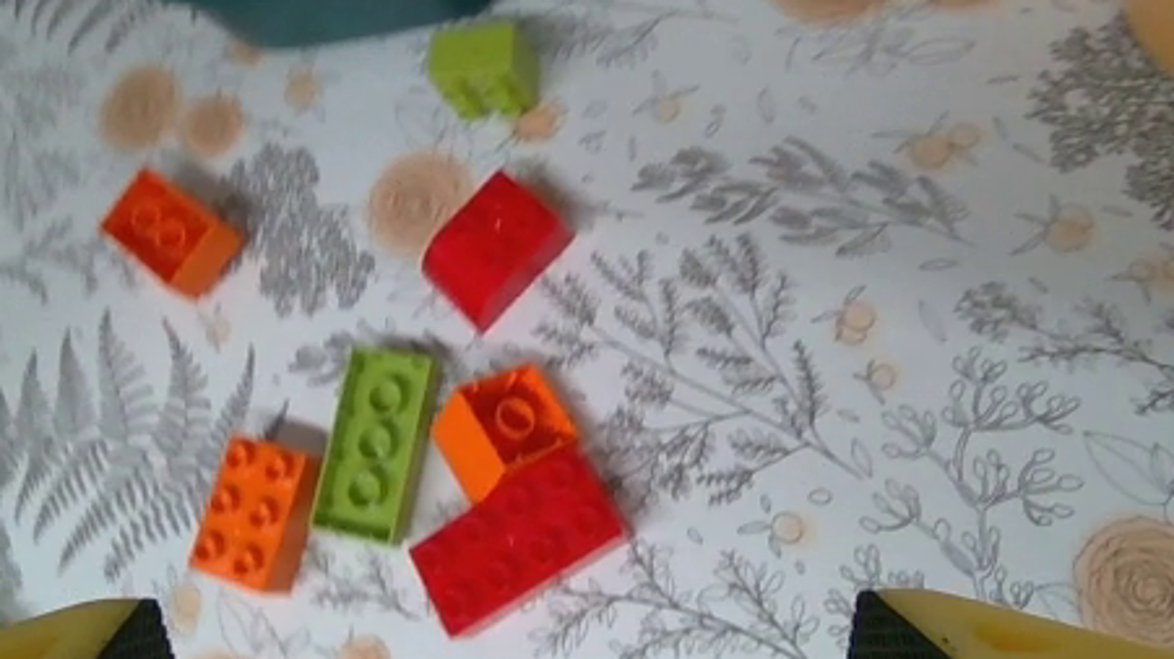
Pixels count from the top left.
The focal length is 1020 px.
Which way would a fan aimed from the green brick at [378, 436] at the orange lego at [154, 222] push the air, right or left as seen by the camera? left
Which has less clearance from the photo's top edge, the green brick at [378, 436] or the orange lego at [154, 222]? the orange lego
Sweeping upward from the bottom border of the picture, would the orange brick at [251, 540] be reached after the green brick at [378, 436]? no
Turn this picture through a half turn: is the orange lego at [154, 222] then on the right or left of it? right
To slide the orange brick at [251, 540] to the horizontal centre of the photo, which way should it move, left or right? right
